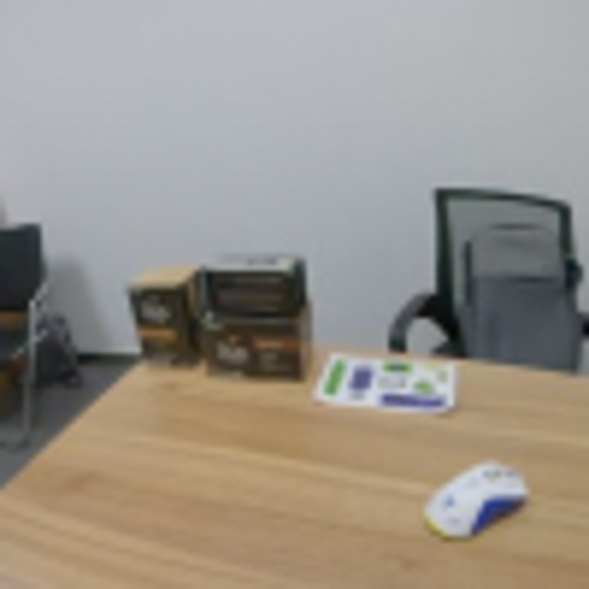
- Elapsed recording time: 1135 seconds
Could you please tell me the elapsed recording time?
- The elapsed recording time is 1135 seconds.
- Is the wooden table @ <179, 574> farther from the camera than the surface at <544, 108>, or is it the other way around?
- The surface at <544, 108>.
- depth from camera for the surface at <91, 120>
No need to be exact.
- 7 ft.
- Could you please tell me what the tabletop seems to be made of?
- Wood or wood-look laminate
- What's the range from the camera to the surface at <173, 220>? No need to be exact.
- 7 ft.
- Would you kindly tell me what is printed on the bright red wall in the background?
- The wall is actually a plain pale grey or white rather than bright red, and nothing appears to be printed on it.
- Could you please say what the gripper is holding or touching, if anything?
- No gripper is visible in the photo, and nothing is seen being held or touched by one.
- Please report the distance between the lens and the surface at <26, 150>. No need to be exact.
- 7 ft.
